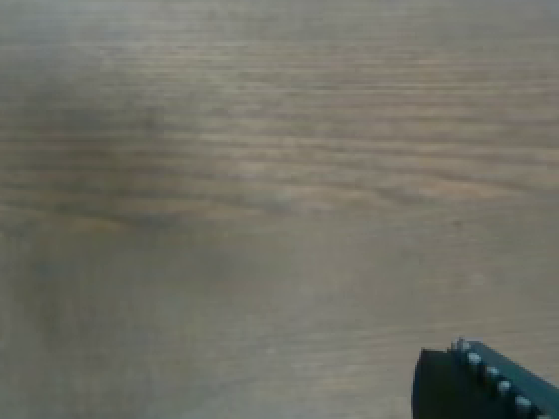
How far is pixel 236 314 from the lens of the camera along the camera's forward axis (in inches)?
15.19

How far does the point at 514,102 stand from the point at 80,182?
31.6 centimetres

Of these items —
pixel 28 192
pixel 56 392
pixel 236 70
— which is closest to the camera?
pixel 56 392

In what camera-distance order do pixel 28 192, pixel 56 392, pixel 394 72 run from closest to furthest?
pixel 56 392 → pixel 28 192 → pixel 394 72

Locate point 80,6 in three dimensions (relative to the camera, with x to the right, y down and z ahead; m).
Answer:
(-0.142, -0.145, 0.440)

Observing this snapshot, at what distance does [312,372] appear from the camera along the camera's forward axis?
0.385 metres

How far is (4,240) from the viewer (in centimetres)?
36.5

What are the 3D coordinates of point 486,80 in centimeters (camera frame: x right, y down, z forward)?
(14.9, -9.6, 50.1)

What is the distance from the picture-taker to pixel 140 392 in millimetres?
355

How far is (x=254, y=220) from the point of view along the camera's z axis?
1.348 feet

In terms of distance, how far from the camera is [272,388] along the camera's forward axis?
37.6cm

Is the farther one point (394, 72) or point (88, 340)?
point (394, 72)

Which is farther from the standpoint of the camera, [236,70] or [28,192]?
[236,70]

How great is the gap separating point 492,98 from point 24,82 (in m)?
0.332

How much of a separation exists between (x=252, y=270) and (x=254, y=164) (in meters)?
0.071

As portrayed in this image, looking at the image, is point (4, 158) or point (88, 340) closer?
point (88, 340)

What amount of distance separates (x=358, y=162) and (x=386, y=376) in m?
0.136

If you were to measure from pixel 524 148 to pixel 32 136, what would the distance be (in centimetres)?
33.6

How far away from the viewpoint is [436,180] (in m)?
0.455

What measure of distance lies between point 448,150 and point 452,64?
0.075 m

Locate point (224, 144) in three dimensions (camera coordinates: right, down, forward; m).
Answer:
(-0.037, -0.043, 0.426)

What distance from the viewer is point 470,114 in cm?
48.5

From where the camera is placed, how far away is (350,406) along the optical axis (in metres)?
0.383
